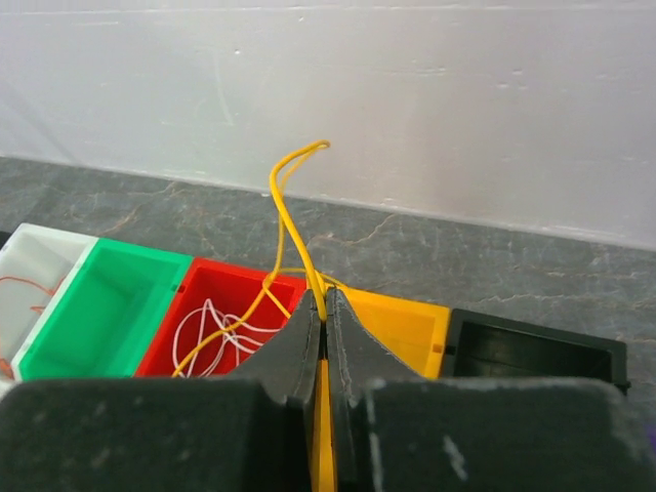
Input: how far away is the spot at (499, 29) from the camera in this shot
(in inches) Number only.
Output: 11.6
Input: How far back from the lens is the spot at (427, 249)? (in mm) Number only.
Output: 468
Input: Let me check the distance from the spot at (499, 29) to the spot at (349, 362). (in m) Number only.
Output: 0.290
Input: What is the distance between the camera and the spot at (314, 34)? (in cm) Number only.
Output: 34.6
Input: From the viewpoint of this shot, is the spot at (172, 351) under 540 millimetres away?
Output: yes
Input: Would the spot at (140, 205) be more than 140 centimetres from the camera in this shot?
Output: no
